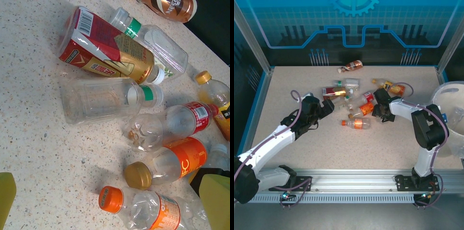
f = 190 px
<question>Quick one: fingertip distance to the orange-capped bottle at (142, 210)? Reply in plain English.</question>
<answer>Distance from the fingertips to the orange-capped bottle at (142, 210): 0.178 m.</answer>
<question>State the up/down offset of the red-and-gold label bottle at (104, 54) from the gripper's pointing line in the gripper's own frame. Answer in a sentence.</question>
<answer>The gripper's vertical error to the red-and-gold label bottle at (104, 54), expressed in its own frame, is 0.031 m up.</answer>
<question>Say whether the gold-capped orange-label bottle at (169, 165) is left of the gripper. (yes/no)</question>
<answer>No.</answer>
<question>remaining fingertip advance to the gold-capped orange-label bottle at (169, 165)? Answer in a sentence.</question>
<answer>In the pointing direction, the distance still to close between the jaws and the gold-capped orange-label bottle at (169, 165) is 0.147 m.</answer>
